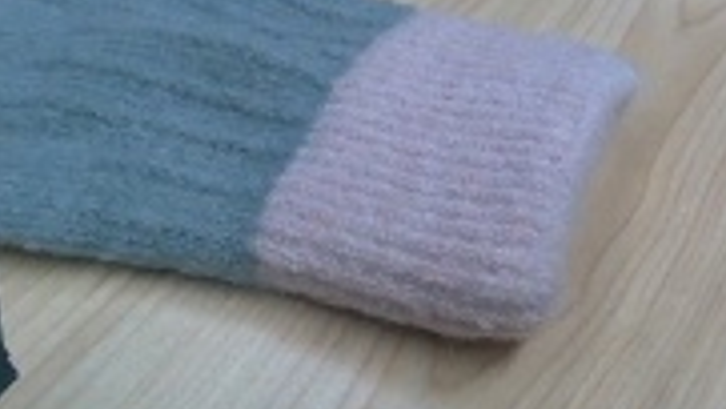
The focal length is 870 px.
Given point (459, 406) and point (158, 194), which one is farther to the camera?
point (158, 194)

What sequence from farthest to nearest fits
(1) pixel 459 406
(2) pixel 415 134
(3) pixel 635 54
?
(3) pixel 635 54 → (2) pixel 415 134 → (1) pixel 459 406

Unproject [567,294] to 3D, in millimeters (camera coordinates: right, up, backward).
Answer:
(37, -16, -161)

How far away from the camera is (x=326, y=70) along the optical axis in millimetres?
187

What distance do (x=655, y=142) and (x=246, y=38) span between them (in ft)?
0.306

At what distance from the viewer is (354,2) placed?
0.209 m

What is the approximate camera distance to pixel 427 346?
5.99 inches

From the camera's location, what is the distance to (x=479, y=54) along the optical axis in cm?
18.5

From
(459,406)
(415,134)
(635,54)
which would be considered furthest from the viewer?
(635,54)

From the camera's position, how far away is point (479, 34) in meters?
0.192

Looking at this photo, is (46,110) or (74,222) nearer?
(74,222)

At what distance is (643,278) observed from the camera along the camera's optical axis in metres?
0.164

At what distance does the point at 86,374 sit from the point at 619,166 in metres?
0.114

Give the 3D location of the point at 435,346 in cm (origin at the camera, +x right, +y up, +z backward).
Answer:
(1.2, -2.5, -15.2)

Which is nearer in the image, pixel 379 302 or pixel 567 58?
pixel 379 302

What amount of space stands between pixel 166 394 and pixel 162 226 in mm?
33

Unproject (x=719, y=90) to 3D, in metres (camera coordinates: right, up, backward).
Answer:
(0.083, 0.027, -0.204)

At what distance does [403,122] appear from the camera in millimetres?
169

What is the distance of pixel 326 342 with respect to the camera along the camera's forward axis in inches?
6.00

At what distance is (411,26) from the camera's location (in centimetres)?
19.6

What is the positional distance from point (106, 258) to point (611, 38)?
13.4 cm

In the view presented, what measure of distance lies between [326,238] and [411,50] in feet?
0.174

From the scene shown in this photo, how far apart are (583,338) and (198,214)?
0.239 ft
